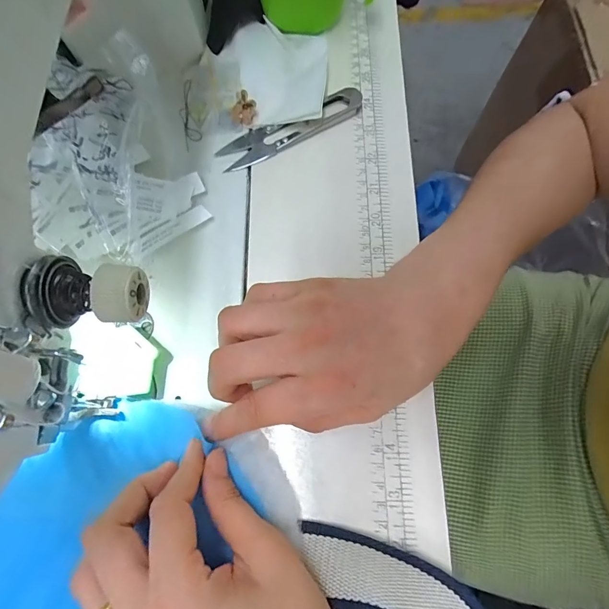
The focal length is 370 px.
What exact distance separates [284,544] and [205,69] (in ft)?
1.124

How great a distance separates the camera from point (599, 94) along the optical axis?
0.894 feet

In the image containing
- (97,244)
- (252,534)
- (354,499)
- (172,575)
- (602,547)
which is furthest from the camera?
(602,547)

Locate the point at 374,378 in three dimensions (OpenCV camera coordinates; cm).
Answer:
(3.6, 3.8, 19.1)

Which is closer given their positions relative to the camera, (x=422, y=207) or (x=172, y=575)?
(x=172, y=575)

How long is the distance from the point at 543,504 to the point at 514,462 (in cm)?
4.6

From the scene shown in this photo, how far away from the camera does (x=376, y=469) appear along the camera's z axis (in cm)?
22.4

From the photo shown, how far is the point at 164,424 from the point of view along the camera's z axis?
0.229m

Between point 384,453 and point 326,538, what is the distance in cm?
5.7

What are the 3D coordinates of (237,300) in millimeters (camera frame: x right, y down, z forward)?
(-46, -3, 256)

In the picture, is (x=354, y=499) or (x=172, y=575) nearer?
(x=172, y=575)

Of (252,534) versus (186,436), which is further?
(186,436)

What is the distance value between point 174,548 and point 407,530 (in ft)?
0.424

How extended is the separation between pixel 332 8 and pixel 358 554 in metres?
0.390

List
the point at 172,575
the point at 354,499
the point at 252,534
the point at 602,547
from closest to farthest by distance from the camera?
the point at 172,575 → the point at 252,534 → the point at 354,499 → the point at 602,547

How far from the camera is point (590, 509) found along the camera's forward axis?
39.1cm

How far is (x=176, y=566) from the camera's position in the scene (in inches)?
6.19

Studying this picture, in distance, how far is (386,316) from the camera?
0.202 metres

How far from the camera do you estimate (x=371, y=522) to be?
0.707 feet

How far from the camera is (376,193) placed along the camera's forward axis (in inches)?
10.82

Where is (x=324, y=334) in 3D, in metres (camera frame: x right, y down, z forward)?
(0.010, 0.016, 0.193)

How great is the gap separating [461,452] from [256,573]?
35.3 cm

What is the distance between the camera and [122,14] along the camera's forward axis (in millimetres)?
243
